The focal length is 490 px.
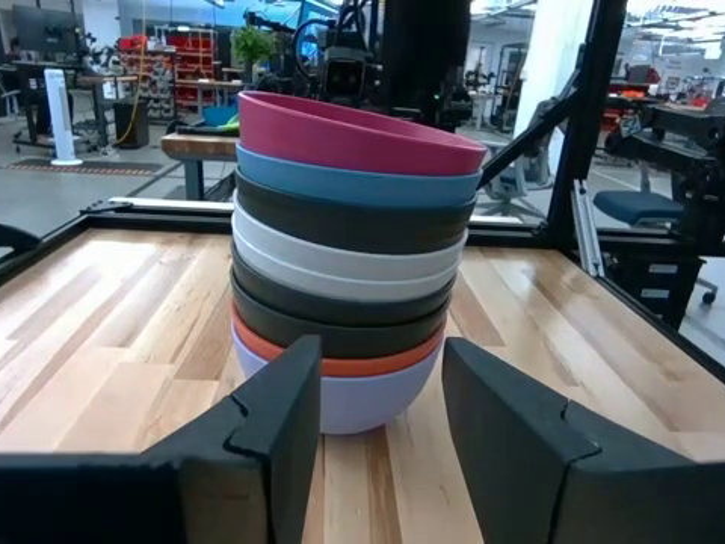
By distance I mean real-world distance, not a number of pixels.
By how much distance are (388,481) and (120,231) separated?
59.6cm

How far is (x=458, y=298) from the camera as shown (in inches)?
23.35

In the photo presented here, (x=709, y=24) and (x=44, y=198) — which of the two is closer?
(x=44, y=198)

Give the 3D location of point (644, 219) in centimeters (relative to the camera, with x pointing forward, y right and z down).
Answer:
(293.9, 166.6, -30.8)

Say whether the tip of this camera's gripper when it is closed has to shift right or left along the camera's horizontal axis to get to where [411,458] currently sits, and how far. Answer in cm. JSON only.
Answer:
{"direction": "right", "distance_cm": 2.7}

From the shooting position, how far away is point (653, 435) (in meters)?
0.383

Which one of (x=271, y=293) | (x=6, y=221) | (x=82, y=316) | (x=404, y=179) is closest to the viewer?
(x=404, y=179)

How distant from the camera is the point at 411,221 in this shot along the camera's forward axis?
238 mm

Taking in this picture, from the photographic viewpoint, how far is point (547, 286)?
2.136 feet

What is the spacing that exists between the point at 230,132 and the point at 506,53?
3630 mm

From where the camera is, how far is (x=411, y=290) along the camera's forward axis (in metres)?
0.259

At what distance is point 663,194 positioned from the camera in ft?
11.646

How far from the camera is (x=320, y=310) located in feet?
0.834

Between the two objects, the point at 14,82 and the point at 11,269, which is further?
the point at 14,82

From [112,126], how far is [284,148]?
6.513 m

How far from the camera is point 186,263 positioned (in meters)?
0.632

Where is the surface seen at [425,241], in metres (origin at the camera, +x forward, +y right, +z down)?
(0.248, 0.031, -0.015)

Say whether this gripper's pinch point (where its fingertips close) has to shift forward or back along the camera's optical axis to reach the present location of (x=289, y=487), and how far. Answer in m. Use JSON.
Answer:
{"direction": "back", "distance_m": 0.039}

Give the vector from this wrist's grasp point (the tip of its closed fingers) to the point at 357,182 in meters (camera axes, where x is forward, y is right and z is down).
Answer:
(0.116, -0.009, -0.061)

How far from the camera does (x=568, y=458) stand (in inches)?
2.38

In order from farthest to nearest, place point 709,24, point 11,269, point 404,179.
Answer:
point 709,24
point 11,269
point 404,179

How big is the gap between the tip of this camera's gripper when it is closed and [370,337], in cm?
15.5

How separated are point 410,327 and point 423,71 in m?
0.395

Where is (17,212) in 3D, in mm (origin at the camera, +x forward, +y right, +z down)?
(3523, -2569, -443)

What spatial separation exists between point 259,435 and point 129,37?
610.4 cm

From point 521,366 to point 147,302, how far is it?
390 millimetres
